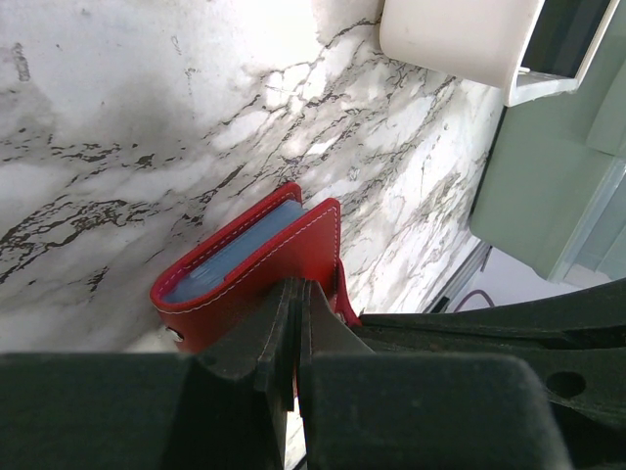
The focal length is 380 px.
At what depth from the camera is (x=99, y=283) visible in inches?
4.26

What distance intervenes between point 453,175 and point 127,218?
0.309 meters

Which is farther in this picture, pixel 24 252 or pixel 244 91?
pixel 244 91

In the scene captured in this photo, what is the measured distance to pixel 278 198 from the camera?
152 millimetres

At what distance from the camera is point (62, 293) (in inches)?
3.97

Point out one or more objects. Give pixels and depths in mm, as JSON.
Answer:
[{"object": "white plastic tray", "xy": [459, 39], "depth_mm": 133}]

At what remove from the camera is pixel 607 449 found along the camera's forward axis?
10.8 cm

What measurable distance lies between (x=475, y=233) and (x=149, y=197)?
0.457 meters

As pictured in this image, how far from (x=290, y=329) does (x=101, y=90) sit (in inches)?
2.85

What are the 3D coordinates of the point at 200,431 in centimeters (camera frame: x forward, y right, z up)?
(3.7, -1.1, -1.8)

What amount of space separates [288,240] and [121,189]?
5.5 centimetres

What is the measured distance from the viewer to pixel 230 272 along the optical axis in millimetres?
126

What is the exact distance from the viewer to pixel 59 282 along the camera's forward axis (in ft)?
0.324

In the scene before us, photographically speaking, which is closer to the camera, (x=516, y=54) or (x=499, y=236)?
(x=516, y=54)

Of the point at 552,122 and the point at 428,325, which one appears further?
the point at 552,122

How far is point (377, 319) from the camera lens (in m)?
0.156

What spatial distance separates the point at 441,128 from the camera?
277 millimetres

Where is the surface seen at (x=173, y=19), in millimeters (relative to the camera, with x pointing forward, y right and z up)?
(94, -35, 55)
